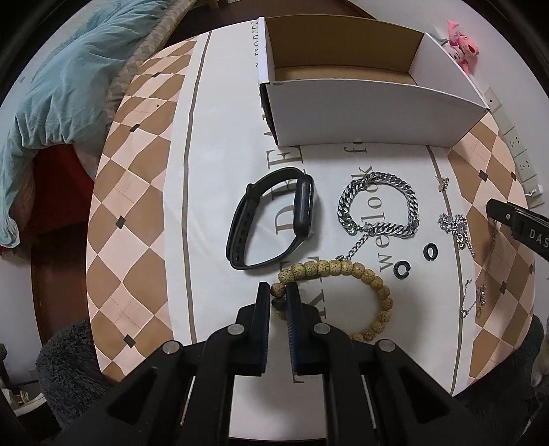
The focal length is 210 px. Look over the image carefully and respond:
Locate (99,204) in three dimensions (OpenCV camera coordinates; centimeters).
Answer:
(-20.6, -3.4, 18.0)

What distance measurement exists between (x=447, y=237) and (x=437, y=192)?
3.9 cm

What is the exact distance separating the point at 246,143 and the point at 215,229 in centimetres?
7.7

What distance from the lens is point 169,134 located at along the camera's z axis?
181mm

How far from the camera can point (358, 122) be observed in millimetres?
129

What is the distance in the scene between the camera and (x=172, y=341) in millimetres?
62

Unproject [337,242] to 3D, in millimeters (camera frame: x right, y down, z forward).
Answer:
(43, 6, 144)

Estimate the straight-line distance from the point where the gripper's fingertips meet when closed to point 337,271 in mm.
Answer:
44

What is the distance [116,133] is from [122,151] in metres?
0.047

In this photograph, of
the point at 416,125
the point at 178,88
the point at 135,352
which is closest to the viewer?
the point at 416,125

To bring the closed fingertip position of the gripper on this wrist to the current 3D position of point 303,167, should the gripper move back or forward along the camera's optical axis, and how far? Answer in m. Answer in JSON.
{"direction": "forward", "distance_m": 0.026}

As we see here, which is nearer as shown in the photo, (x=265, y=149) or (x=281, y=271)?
(x=281, y=271)

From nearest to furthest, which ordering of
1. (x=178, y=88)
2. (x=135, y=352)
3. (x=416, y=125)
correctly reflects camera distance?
1. (x=416, y=125)
2. (x=135, y=352)
3. (x=178, y=88)

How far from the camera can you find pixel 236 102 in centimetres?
17.8

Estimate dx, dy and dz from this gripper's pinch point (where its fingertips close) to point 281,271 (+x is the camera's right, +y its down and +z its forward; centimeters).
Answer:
(0.4, -0.9, 1.1)

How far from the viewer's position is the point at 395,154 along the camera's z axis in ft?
0.494

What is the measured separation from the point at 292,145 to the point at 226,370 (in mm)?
159

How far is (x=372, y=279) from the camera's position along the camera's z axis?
0.436 ft

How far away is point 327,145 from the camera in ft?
0.520

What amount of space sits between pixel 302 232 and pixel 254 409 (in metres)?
0.147

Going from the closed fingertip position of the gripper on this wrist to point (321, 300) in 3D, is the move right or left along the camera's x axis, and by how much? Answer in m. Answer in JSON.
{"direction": "right", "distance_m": 0.031}

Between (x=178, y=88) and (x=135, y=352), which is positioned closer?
(x=135, y=352)

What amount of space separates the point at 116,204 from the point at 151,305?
11.4 centimetres

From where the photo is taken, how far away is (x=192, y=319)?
0.477 ft

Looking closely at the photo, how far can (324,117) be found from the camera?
12.5cm

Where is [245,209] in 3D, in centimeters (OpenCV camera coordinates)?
(-2.0, -1.6, 13.9)
